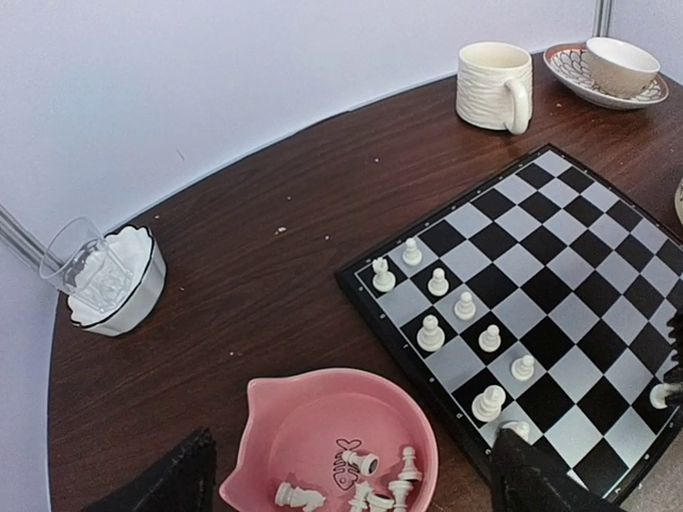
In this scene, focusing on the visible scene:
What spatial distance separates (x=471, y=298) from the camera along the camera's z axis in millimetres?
241

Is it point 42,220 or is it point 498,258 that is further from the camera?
point 42,220

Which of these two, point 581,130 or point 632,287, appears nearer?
point 632,287

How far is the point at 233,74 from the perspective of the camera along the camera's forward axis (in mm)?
417

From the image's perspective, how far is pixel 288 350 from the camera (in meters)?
0.291

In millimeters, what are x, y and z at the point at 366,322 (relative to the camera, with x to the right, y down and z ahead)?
(12, 46, 290)

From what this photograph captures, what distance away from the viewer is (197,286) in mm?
357

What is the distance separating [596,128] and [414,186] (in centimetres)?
27.0

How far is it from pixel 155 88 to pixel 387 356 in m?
0.432

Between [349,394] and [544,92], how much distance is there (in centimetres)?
49.1

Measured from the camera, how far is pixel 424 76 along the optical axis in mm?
527

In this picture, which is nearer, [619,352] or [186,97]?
[619,352]

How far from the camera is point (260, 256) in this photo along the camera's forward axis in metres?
0.360

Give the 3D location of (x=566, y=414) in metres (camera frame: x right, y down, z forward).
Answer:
(0.143, 0.099, 0.196)

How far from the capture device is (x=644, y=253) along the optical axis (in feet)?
0.804

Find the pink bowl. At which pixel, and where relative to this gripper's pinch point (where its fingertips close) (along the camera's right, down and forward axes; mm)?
(267, 411), offset (-59, 46, 134)

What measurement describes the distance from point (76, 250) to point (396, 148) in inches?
15.74

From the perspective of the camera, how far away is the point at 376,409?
23.6cm
